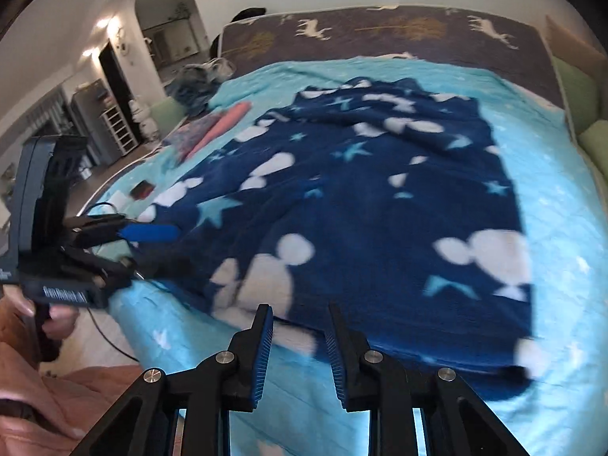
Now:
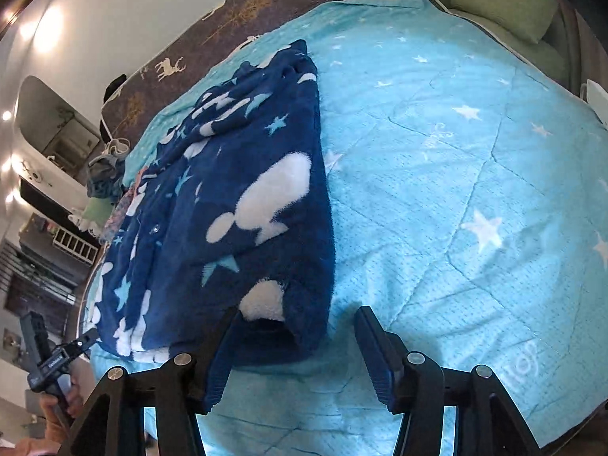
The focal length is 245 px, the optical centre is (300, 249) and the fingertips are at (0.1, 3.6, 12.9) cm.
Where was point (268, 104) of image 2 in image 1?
[468, 152]
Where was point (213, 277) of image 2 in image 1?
[443, 295]
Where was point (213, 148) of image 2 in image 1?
[396, 145]
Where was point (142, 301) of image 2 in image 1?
[276, 250]
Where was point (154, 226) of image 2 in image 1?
[314, 176]
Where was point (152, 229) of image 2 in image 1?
[312, 177]
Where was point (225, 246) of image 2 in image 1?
[461, 273]
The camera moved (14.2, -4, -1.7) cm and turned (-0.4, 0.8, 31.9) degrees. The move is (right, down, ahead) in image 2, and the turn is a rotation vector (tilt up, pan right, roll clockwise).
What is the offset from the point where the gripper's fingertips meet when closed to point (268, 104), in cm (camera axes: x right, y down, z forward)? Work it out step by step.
Match in image 1: (468, 152)
Lens distortion: too large to triangulate
Estimated depth ≈ 24.1 cm
Right of the camera ≈ -3.7 cm
Down from the camera ≈ -16.5 cm
From the fingertips = (right, down, depth) - fingertips = (-3.7, -16.5, 24.1) - (0.1, 3.6, 12.9) = (-3.8, -20.1, 11.2) cm
Between the fingers? no
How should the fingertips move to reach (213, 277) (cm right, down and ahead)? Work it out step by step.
Match in image 1: (443, 295)
Lens distortion: too large to triangulate
Estimated depth ≈ 15.8 cm
Right of the camera ≈ -5.9 cm
Down from the camera ≈ 1.9 cm
From the fingertips = (right, down, depth) - fingertips = (-5.9, 1.9, 15.8) - (0.1, 3.6, 12.9) = (-6.0, -1.7, 2.9) cm
Between the fingers? no
